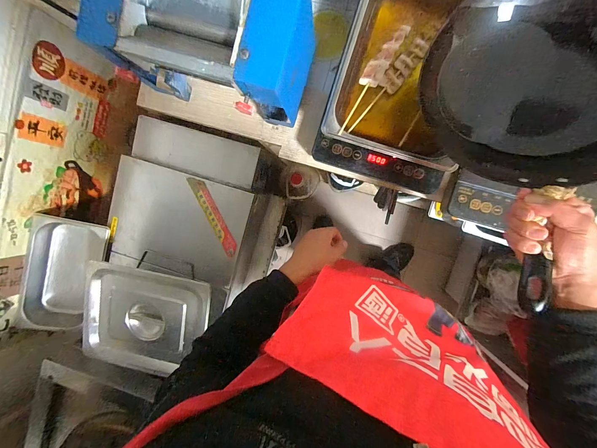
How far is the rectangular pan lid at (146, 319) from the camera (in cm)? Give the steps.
Opposite edges: (84, 303), (206, 328)
True size ≈ 31.0 cm
Size in the image = √((206 - 84)² + (328 - 303)²) = 125 px
Focal length ≈ 280 px
Depth = focal length × true size / size in the image = 280 × 31.0 / 125 = 69.4 cm
